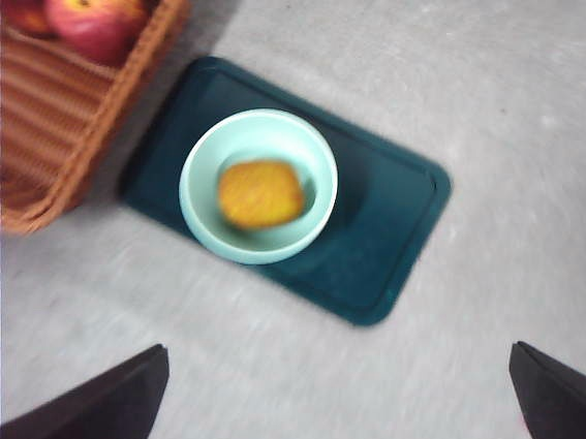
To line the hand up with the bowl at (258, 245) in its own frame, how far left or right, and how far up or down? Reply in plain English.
In the gripper frame, pointing the fingers straight at the bowl at (258, 245) calls for a shift of 2.5 in to the left and 2.5 in down.
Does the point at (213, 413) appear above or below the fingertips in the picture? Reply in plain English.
In the picture, the point at (213, 413) is below the fingertips.
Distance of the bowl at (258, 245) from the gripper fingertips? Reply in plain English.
The distance from the fingertips to the bowl at (258, 245) is 10.3 in.
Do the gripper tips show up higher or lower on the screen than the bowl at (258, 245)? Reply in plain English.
In the 2D image, the gripper tips appear lower than the bowl at (258, 245).
